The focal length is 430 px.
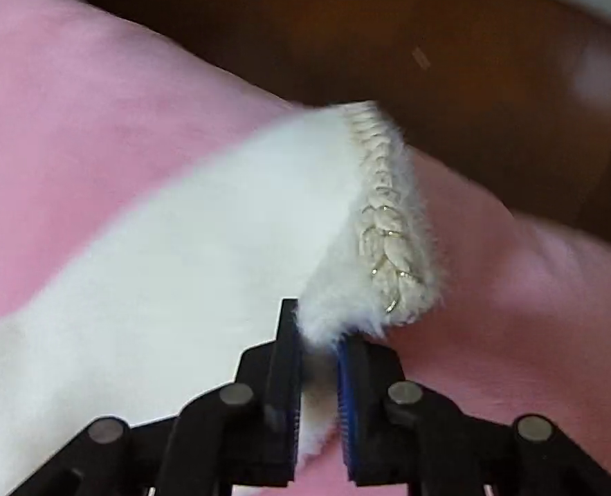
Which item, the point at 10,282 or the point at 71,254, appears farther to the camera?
the point at 10,282

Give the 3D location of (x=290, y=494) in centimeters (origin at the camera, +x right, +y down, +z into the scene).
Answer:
(-0.6, 9.3, 14.0)

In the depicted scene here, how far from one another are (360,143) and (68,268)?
0.18 m

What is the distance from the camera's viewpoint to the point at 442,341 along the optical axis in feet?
0.47

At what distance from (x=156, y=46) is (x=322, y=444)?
11.28 inches

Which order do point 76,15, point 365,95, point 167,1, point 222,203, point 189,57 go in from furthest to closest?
point 167,1
point 365,95
point 76,15
point 189,57
point 222,203

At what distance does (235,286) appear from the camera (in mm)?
168

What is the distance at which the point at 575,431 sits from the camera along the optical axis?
11.9 centimetres

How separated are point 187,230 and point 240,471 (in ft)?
0.44

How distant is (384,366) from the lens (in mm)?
98

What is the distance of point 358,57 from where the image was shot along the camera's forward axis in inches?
32.48

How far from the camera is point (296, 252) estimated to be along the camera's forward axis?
6.29 inches

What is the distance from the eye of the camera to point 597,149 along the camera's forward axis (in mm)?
585

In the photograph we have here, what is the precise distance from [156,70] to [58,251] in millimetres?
138

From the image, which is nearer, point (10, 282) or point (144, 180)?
point (144, 180)

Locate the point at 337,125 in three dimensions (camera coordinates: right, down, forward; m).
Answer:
(0.014, -0.053, 0.178)

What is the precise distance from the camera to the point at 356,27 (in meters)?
0.84

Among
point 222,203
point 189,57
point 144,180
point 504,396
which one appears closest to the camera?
point 504,396

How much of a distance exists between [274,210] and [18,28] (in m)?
0.55

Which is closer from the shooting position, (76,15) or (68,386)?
(68,386)

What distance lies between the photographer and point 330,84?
84.4cm

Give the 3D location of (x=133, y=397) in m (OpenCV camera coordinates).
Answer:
(-0.082, 0.073, 0.183)

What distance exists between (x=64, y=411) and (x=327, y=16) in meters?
0.95
